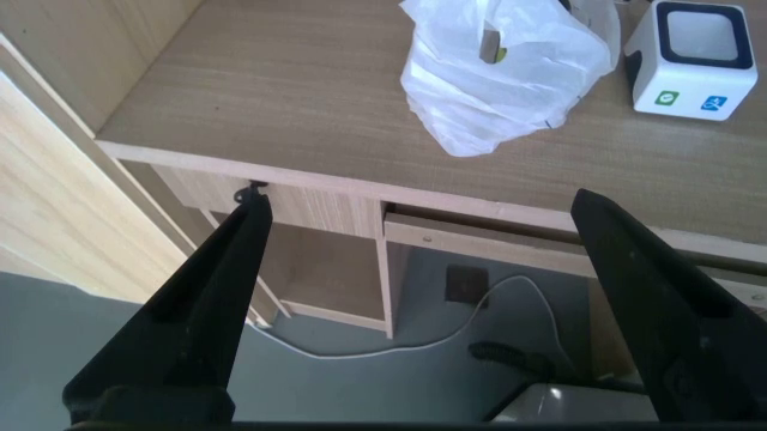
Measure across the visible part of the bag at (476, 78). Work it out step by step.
Physical span ≈ 18.0 cm
Edge pixels: (402, 78), (598, 78)
Apparent span = 598 − 402 = 196 px
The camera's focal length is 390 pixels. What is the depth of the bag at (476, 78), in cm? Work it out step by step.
Depth = focal length × physical span ÷ apparent span = 390 × 18.0 ÷ 196 = 35.8 cm
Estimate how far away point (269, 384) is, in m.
0.971
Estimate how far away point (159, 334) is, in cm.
7.8
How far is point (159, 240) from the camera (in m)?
0.615
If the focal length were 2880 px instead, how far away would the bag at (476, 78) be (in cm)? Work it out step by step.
Depth = focal length × physical span ÷ apparent span = 2880 × 18.0 ÷ 196 = 264.5 cm
